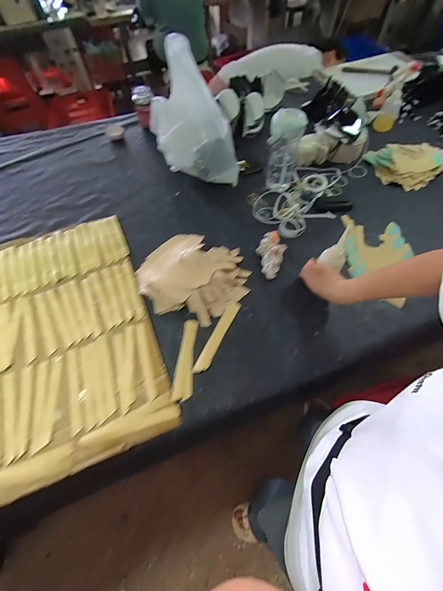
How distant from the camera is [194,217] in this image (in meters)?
0.76

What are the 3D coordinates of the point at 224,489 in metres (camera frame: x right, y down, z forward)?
(0.011, 0.776, 1.066)

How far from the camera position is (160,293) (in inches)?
24.73

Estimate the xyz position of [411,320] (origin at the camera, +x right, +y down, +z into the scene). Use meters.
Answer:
(0.420, 0.056, 0.589)

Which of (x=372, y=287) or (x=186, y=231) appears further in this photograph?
(x=186, y=231)

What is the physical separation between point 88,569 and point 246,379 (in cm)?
102.6

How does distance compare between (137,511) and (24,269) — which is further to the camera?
(137,511)

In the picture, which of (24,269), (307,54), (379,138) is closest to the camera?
(24,269)

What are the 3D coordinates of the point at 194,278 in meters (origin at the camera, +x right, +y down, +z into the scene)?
(-0.063, -0.040, 0.627)

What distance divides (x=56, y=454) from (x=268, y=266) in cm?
58.5

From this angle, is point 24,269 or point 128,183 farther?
point 128,183

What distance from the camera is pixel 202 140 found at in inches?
31.59

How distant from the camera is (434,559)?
6.75 inches

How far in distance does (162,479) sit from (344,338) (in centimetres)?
93.4

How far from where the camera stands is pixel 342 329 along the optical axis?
0.61m

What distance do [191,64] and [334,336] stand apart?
0.88 metres

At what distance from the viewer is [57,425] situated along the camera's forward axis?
516mm

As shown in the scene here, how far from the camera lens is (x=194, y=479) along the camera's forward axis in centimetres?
107.6

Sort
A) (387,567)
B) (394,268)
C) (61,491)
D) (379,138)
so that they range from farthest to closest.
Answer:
(379,138), (61,491), (394,268), (387,567)

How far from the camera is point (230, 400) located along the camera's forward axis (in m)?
0.53

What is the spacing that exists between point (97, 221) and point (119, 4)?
1989 millimetres

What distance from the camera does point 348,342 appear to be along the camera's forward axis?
0.60m

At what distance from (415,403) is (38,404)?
63.2 cm
